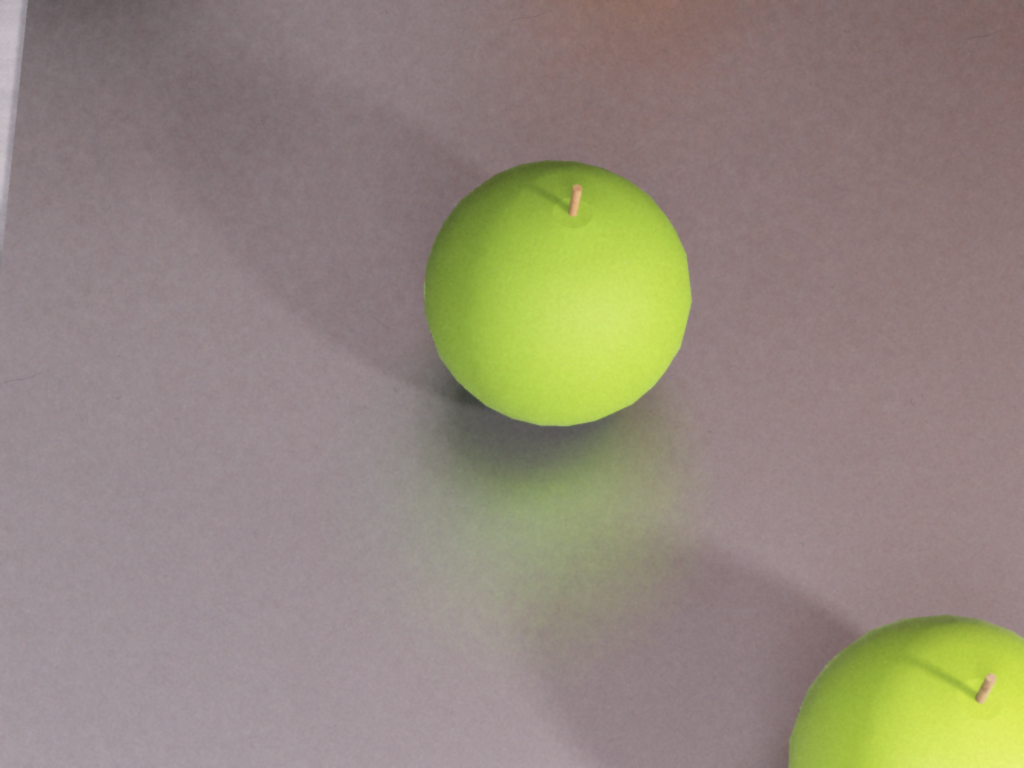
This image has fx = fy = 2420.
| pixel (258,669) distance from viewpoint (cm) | 64 |
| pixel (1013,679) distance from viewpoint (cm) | 58 |
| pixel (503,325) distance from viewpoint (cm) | 65 |
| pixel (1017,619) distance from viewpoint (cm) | 67 |
